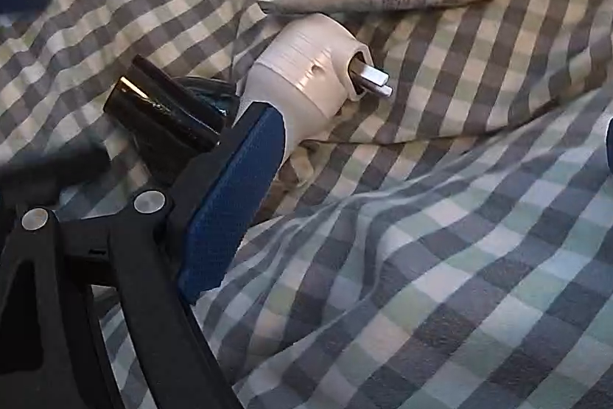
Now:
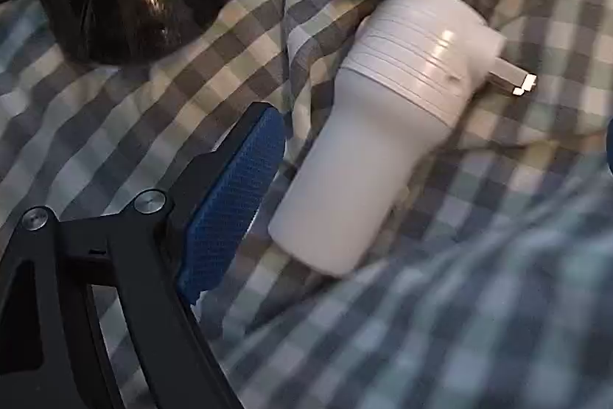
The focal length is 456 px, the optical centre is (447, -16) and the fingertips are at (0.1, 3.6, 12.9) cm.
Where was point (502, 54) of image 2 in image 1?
[378, 68]
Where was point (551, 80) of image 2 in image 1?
[421, 92]
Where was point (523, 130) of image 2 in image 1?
[399, 130]
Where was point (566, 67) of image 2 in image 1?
[435, 82]
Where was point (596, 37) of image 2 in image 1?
[464, 59]
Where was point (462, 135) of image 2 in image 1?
[354, 132]
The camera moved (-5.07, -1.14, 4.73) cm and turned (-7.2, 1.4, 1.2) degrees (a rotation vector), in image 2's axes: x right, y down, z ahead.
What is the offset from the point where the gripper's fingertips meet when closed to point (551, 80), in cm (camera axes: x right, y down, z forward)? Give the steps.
Match in image 1: (421, 92)
Lens distortion: small
Without the rotation = (421, 92) rotated by (7.2, -1.4, -1.2) degrees = (412, 34)
Parallax in x = 412 - 551 = -139 px
Pixels from centre = 412 - 447 = -35 px
Depth = (focal length × move right - pixels from centre × move ahead) / parallax = (456 × (-5.07) - (-35) × 4.73) / (-139) = (-2311.92 - (-165.55)) / (-139) = -2146.37 / (-139) = 15.4 cm
Right of the camera ≈ 3.6 cm
Down from the camera ≈ 3.4 cm
Offset = (right, down, depth) - fingertips = (3.6, 3.4, 15.4) - (0.1, 3.6, 12.9) = (3.5, -0.2, 2.5) cm
Is that point where the fingertips would close? no
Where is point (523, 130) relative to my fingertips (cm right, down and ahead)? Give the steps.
Match in image 1: (399, 130)
Lens distortion: small
Without the rotation = (399, 130) rotated by (7.2, -1.4, -1.2) degrees = (392, 70)
Parallax in x = 392 - 523 = -131 px
Pixels from centre = 392 - 447 = -55 px
Depth = (focal length × move right - pixels from centre × move ahead) / parallax = (456 × (-5.07) - (-55) × 4.73) / (-131) = (-2311.92 - (-260.15)) / (-131) = -2051.77 / (-131) = 15.7 cm
Right of the camera ≈ 2.7 cm
Down from the camera ≈ 5.2 cm
Offset = (right, down, depth) - fingertips = (2.7, 5.2, 15.7) - (0.1, 3.6, 12.9) = (2.6, 1.6, 2.8) cm
Is that point where the fingertips would close? no
